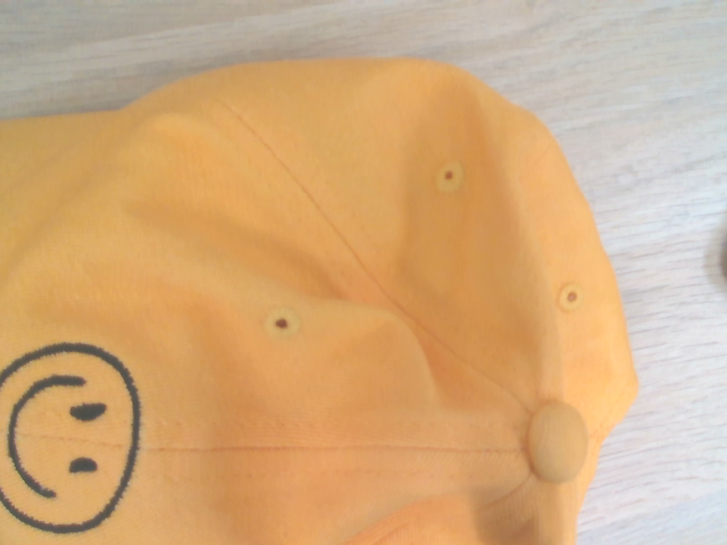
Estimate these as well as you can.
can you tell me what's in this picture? a yellow-orange baseball cap with a black smiley face stitched on it is lying on a light wood-look surface.
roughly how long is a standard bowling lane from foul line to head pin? about 18 metres (60 feet)
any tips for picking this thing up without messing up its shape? pinch a fold of the soft fabric gently and lift it without squashing the crown.
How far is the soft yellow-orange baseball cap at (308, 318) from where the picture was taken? 15.1 cm
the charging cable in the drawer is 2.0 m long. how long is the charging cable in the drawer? the charging cable is 2.0 m long.
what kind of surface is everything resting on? a pale wood-grain surface
